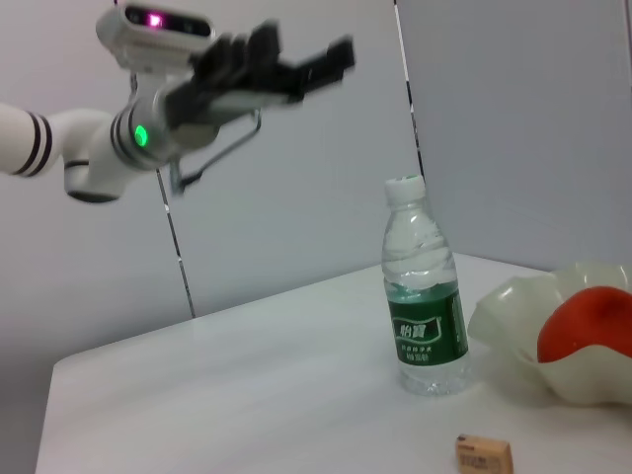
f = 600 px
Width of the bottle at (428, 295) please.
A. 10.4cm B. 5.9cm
B

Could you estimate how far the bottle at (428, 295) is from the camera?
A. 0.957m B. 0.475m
B

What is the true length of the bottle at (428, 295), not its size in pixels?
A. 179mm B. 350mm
A

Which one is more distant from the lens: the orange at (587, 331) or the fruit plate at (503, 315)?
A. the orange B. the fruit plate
B

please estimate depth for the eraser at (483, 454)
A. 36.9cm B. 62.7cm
A

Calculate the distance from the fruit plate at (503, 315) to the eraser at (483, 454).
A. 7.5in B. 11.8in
A

